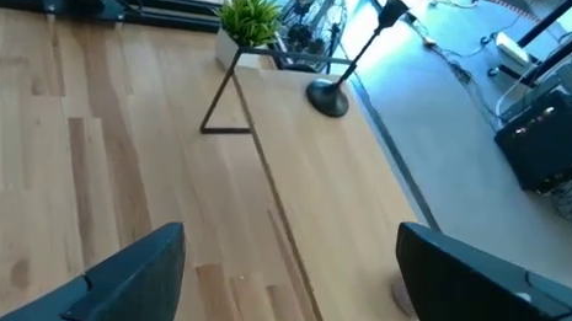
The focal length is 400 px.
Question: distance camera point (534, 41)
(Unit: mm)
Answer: Approximately 4032 mm.

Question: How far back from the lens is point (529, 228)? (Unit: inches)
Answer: Approximately 98.3 in.

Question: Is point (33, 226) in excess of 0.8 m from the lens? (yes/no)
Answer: No.

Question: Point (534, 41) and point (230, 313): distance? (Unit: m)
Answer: Approximately 4.524 m.

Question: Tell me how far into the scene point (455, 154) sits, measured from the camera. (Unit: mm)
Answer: Approximately 2603 mm.

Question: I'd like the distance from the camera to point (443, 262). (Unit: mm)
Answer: Approximately 86 mm.

